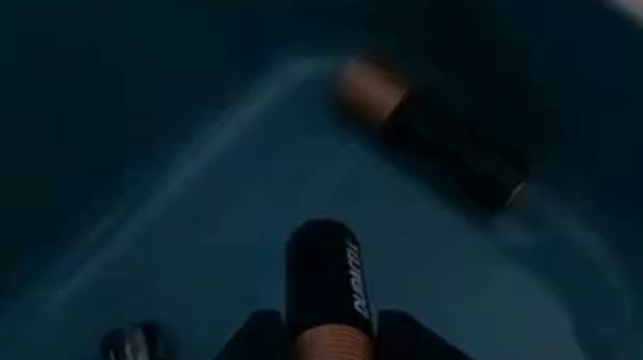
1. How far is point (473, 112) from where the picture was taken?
168 millimeters
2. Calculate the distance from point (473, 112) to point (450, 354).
90 millimeters
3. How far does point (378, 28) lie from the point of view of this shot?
169 millimeters
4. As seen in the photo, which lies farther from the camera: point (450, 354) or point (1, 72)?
point (1, 72)
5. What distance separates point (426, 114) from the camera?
164 millimeters
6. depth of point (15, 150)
130 millimeters
